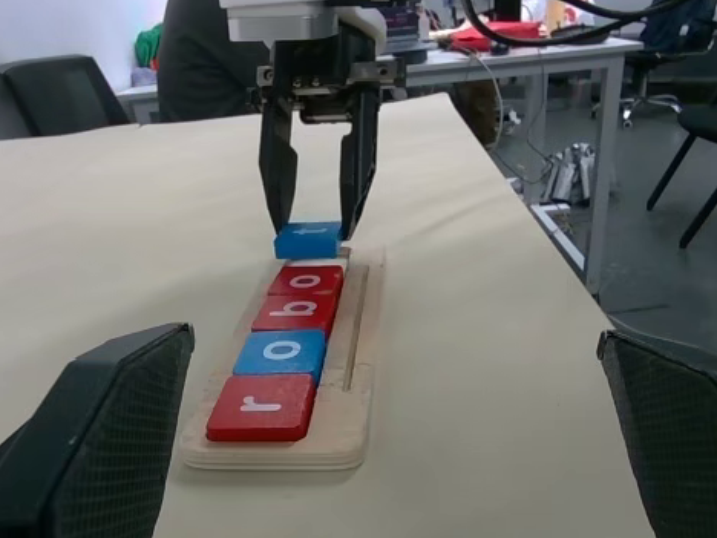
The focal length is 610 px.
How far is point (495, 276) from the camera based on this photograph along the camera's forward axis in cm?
32.5

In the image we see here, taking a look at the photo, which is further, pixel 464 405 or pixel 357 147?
pixel 357 147

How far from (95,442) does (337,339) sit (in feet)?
0.65

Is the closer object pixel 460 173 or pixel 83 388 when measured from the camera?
pixel 83 388

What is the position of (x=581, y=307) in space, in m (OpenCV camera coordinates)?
(0.106, 0.019, 0.285)

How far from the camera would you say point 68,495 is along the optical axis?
59 millimetres

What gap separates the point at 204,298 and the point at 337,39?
15.2 cm

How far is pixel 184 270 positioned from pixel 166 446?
0.29m

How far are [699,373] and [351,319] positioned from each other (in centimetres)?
20.8

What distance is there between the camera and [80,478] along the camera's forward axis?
61 mm

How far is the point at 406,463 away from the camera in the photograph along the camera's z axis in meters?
0.20

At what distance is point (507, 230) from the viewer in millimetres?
385

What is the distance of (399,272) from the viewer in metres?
0.34

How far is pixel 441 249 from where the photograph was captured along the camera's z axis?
36.5 cm

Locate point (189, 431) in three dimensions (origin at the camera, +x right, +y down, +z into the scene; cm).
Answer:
(-6.0, 5.8, 20.9)

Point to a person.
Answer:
(218, 17)

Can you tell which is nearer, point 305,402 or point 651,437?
point 651,437

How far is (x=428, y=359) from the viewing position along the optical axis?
0.25 metres
